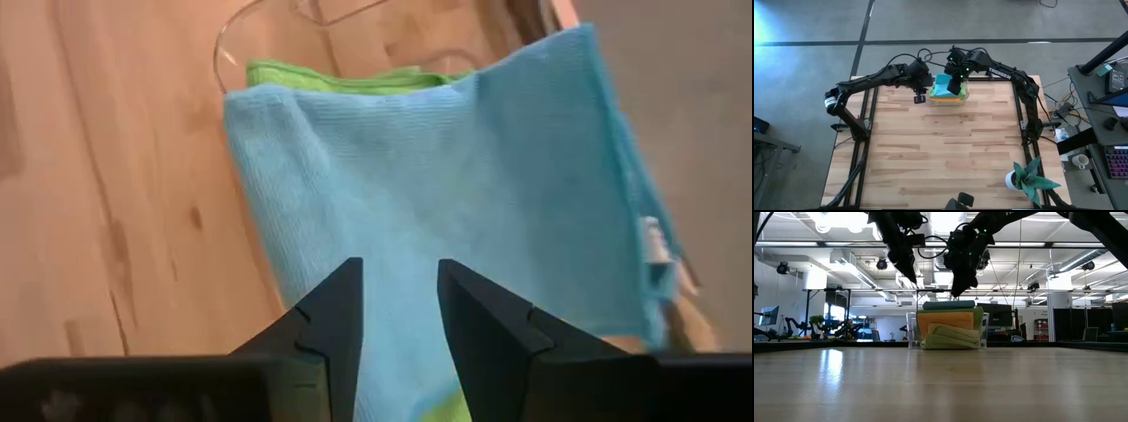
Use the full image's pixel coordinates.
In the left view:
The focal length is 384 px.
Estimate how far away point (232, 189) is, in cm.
29.3
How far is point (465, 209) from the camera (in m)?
0.20
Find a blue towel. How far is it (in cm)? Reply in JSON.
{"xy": [469, 187], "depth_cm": 20.5}
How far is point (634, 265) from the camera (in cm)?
17.2
